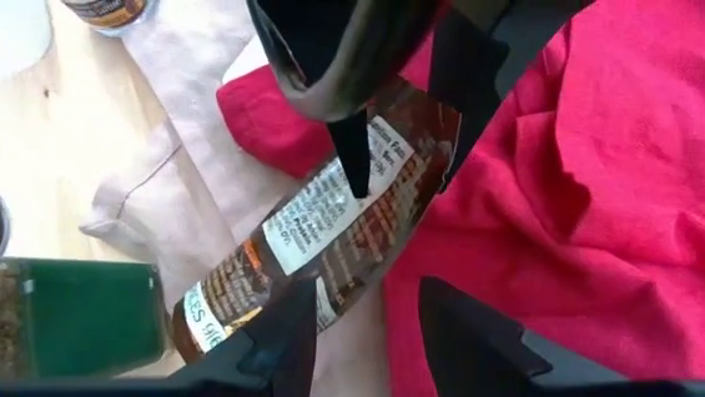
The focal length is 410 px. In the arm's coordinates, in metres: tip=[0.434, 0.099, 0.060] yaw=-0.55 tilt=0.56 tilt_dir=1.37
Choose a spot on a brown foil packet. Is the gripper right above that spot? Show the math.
Brown foil packet: pixel (330, 237)
Where the gripper would land: (389, 293)
Error right in the image ≈ -0.016 m
Error up in the image ≈ 0.017 m
Image right, in the arm's axes = (cos(yaw), sin(yaw)) = (cos(-0.55), sin(-0.55)) = (0.853, -0.523)
Image up, in the arm's axes = (-sin(yaw), cos(yaw)) = (0.523, 0.853)
Move = error right × image right + error up × image up = -0.016 × (0.853, -0.523) + 0.017 × (0.523, 0.853) = (-0.005, 0.023) m
Goal = tip + move = (0.434, 0.099) + (-0.005, 0.023) = (0.429, 0.122) m
Distance to move = √((-0.005)² + 0.023²) = 0.024 m
Lined up (within 0.02 m)? 0.024 ≥ 0.02, so no
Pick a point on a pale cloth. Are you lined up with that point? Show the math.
Pale cloth: pixel (182, 204)
Where the gripper would land: (389, 293)
Error right in the image ≈ -0.093 m
Error up in the image ≈ 0.038 m
Image right, in the arm's axes = (cos(yaw), sin(yaw)) = (cos(-0.55), sin(-0.55)) = (0.853, -0.523)
Image up, in the arm's axes = (-sin(yaw), cos(yaw)) = (0.523, 0.853)
Move = error right × image right + error up × image up = -0.093 × (0.853, -0.523) + 0.038 × (0.523, 0.853) = (-0.059, 0.081) m
Goal = tip + move = (0.434, 0.099) + (-0.059, 0.081) = (0.375, 0.180) m
Distance to move = √((-0.059)² + 0.081²) = 0.100 m
Lined up (within 0.02 m)? 0.100 ≥ 0.02, so no
